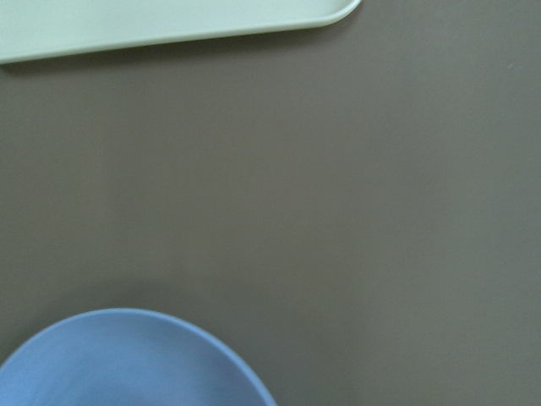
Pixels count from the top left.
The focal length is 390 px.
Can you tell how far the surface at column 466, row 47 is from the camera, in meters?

approximately 0.245 meters

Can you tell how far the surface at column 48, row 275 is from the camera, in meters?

approximately 0.283 meters

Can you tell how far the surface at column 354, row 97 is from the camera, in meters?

approximately 0.254 meters

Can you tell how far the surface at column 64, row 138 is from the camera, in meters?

approximately 0.287 meters

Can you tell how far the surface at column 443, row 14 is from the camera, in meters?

approximately 0.248 meters

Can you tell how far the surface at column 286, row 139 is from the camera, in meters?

approximately 0.259 meters

